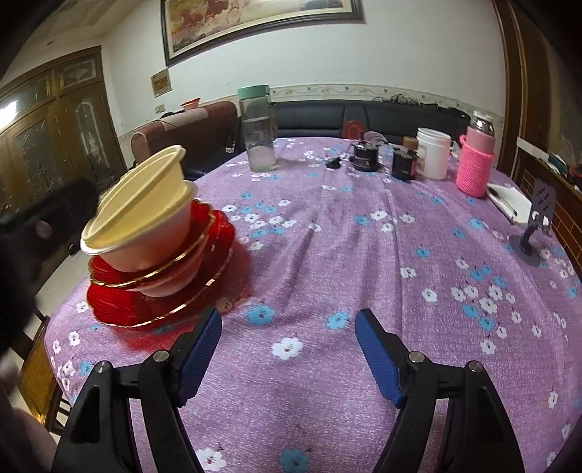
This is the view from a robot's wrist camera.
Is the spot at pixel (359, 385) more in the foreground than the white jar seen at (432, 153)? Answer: Yes.
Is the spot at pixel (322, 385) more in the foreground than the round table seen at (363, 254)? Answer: Yes.
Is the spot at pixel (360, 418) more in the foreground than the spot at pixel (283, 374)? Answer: Yes.
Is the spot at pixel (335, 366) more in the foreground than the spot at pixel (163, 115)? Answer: Yes.
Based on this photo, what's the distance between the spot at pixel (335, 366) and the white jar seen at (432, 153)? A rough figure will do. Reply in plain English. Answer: Looks like 19 inches.
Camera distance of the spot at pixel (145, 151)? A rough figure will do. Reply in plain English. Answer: Around 42 inches.
